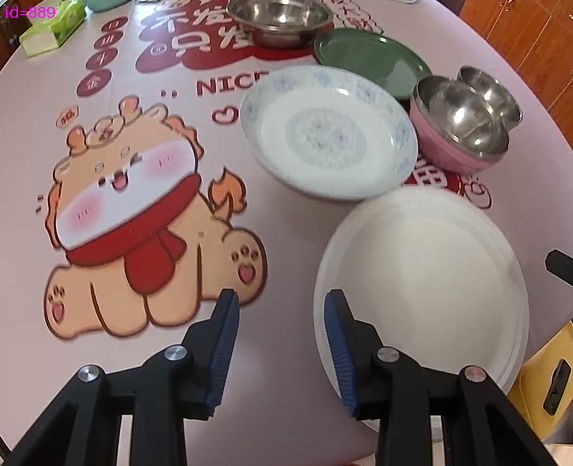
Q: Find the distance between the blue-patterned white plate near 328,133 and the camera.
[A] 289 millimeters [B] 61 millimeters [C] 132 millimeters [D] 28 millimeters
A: A
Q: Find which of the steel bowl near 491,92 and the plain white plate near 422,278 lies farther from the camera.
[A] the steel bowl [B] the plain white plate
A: A
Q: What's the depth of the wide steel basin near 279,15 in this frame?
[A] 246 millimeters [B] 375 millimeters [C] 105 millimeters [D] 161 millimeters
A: B
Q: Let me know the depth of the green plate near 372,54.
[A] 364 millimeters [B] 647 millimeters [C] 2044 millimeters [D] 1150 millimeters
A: A
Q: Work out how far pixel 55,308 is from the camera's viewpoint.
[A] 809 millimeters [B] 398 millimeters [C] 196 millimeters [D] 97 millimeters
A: C
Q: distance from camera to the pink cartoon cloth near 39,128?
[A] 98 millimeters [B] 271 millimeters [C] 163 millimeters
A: B
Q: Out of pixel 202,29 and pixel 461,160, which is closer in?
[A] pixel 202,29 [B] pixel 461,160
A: B
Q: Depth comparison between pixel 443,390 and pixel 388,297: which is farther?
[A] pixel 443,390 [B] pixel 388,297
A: B
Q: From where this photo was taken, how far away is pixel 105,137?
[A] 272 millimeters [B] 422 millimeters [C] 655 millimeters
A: A
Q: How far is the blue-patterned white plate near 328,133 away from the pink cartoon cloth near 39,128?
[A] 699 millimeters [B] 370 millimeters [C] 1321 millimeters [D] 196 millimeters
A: B
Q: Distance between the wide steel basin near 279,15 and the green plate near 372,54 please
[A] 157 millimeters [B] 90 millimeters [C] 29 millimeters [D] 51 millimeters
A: A
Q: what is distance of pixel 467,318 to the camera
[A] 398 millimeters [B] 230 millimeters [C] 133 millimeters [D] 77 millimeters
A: B
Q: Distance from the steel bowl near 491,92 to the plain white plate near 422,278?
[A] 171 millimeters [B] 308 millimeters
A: B
